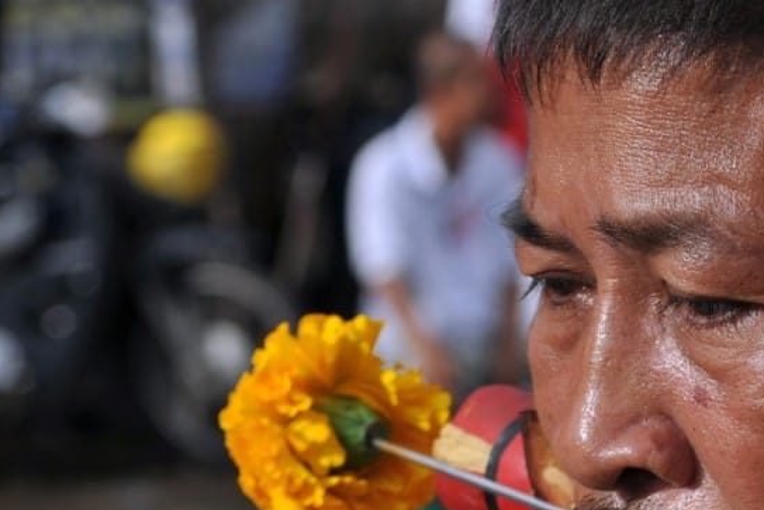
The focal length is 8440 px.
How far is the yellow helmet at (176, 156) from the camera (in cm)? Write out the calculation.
Edges: (127, 156), (225, 156)
Physical span: about 10.1 cm
Span in pixels = 225 - 127 = 98 px
Distance from the camera = focal length * physical span / span in pixels = 8440 * 10.1 / 98 = 869.8 cm
